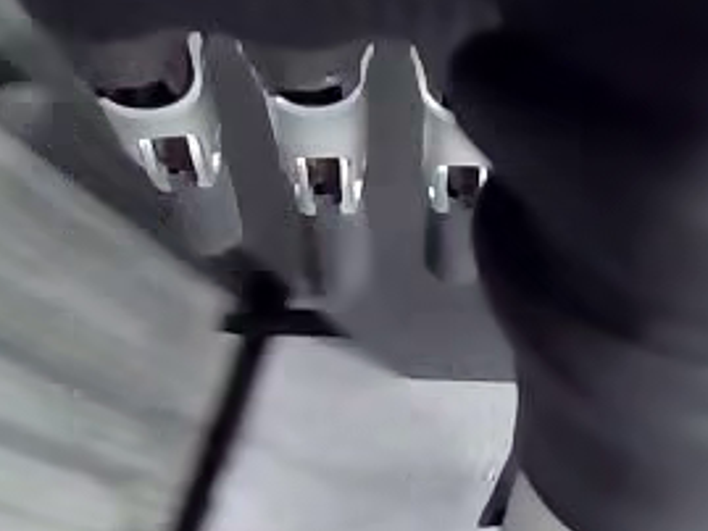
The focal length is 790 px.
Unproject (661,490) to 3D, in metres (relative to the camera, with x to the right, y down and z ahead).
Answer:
(0.051, 0.037, 0.123)

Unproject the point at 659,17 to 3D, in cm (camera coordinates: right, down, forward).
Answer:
(2.1, -1.7, 5.6)

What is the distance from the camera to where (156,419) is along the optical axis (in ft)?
2.95

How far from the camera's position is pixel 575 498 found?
0.458ft

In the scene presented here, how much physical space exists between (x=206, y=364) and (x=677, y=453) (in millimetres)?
881

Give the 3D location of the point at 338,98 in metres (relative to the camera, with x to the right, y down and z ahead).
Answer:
(-0.002, -0.031, 0.160)

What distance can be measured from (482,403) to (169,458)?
0.38m

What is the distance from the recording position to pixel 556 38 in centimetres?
6.2

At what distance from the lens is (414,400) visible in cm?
80.9

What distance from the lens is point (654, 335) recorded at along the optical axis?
0.08 metres

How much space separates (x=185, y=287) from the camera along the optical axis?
0.94 meters

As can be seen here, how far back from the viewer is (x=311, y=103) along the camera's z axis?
159 mm

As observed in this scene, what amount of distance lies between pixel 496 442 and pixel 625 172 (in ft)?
2.30

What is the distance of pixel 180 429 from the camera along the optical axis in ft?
3.02

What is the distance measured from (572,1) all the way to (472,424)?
72.9cm

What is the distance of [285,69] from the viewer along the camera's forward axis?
14.6 centimetres

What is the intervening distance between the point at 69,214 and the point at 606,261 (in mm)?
807
